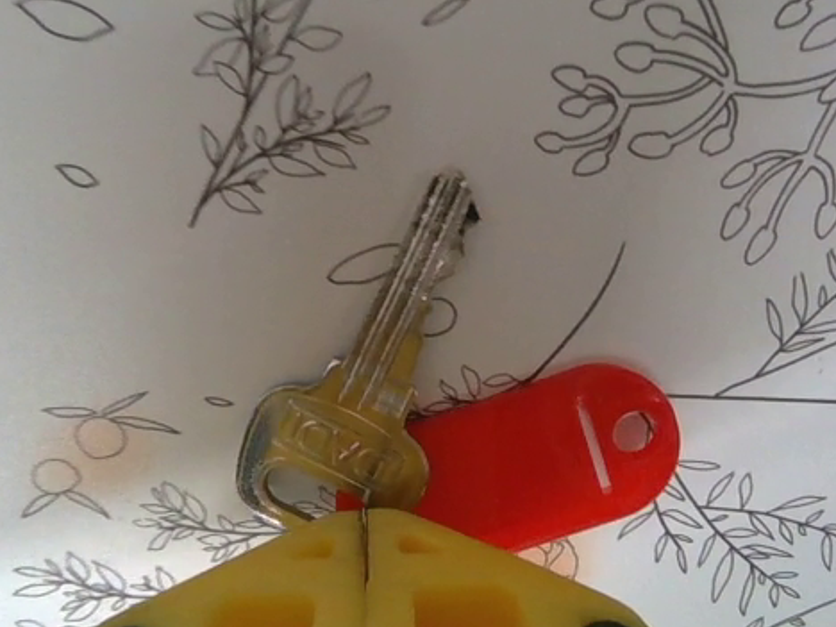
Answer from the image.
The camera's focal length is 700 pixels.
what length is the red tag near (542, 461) It measures roughly 3.8 centimetres.
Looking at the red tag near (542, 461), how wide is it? Looks like 2.3 centimetres.
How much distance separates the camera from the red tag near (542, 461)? Its depth is about 9.6 centimetres.
